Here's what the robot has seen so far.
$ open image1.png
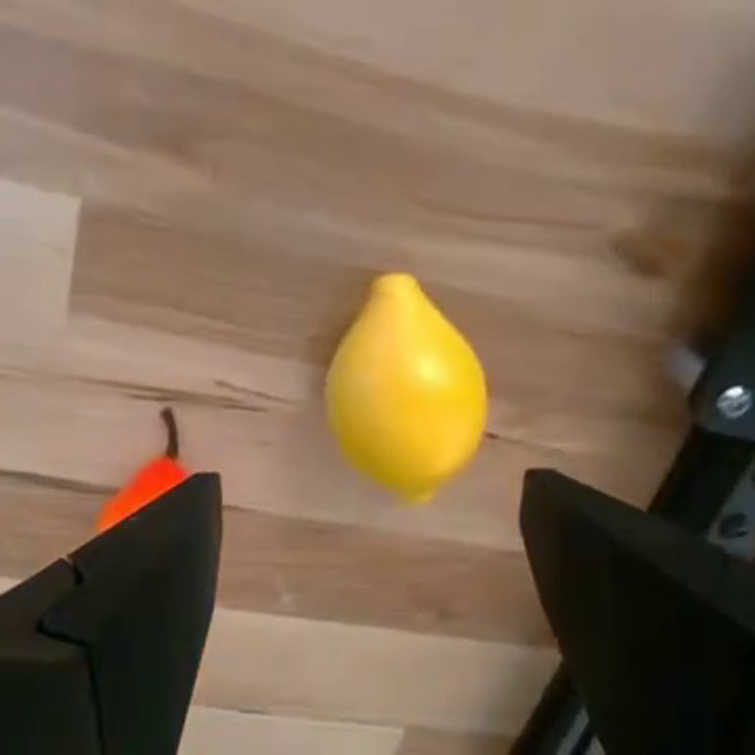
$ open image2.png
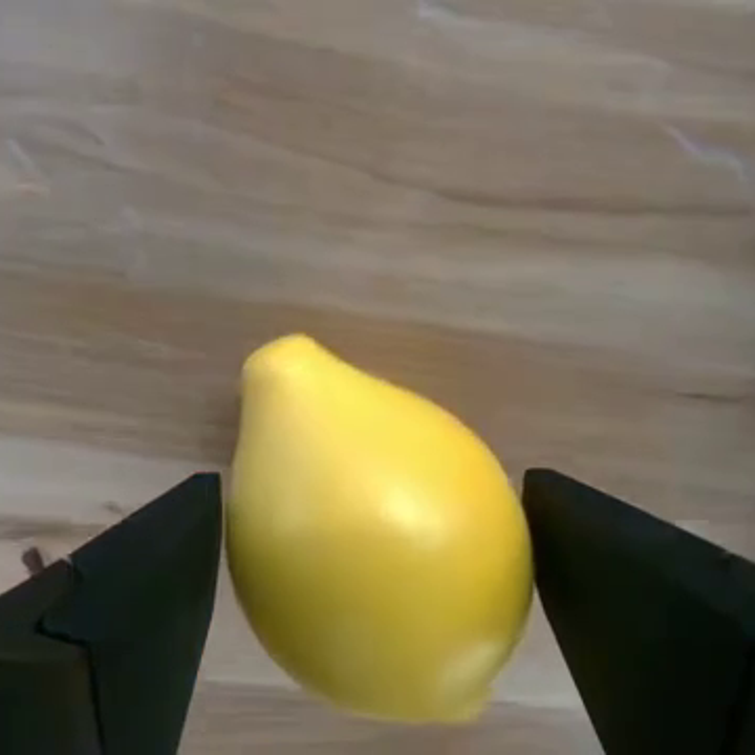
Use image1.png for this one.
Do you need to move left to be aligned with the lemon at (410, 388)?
No
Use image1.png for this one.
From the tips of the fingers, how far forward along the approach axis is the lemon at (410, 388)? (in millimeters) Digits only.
64
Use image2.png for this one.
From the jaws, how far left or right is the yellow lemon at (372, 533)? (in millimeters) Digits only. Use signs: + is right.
-4
